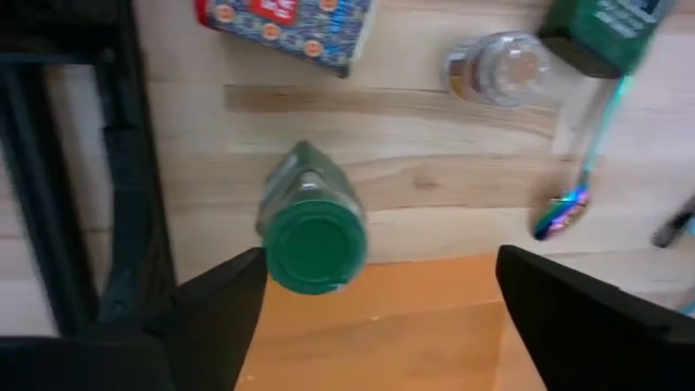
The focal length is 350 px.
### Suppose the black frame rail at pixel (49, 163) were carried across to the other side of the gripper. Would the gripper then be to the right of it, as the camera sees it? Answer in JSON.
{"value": "no"}

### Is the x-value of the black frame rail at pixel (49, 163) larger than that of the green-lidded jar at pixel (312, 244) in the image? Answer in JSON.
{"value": "no"}

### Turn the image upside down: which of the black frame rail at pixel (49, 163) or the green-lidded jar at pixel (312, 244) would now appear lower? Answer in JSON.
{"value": "the black frame rail"}

